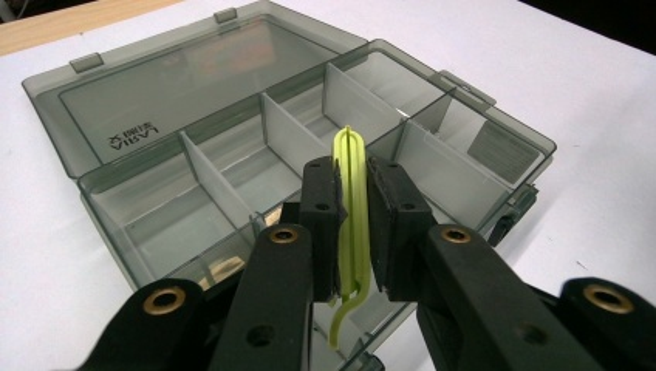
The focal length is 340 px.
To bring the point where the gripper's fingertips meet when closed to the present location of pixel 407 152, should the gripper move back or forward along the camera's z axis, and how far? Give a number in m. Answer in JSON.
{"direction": "forward", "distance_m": 0.078}

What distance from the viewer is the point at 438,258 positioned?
0.07 meters

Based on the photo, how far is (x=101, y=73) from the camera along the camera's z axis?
243 mm

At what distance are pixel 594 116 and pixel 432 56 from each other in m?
0.14

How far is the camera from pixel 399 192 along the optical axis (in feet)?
0.28

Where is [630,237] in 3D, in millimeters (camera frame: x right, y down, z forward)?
(177, 30, 195)

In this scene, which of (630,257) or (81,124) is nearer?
(630,257)

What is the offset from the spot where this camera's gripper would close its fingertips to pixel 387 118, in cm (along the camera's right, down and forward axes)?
(2.4, -4.6, 7.7)

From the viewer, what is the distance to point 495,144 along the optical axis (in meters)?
0.20

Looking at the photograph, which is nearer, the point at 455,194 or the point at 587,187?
the point at 455,194

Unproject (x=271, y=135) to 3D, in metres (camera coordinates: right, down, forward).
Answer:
(-0.034, -0.030, 0.202)

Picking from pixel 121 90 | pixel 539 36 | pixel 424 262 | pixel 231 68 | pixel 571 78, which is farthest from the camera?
pixel 539 36

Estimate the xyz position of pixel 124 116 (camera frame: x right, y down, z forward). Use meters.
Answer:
(-0.134, -0.046, 0.220)

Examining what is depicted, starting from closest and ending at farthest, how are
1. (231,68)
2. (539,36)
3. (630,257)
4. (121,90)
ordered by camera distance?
(630,257) → (121,90) → (231,68) → (539,36)

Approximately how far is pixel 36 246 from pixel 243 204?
11.5cm

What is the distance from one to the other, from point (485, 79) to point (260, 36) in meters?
0.19

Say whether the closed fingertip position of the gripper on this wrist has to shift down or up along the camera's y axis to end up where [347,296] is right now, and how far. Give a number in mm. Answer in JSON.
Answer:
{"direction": "down", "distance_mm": 21}

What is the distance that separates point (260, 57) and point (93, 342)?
0.714 feet

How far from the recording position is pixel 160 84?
0.795 ft

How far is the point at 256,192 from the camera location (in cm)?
19.3

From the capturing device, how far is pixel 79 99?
226 mm

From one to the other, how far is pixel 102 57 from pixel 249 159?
0.494 ft

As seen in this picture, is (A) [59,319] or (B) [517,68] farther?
(B) [517,68]

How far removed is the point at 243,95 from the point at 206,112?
3.0cm

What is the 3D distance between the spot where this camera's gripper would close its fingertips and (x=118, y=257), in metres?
0.09

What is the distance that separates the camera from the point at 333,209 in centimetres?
7.7

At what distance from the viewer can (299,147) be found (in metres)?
0.18
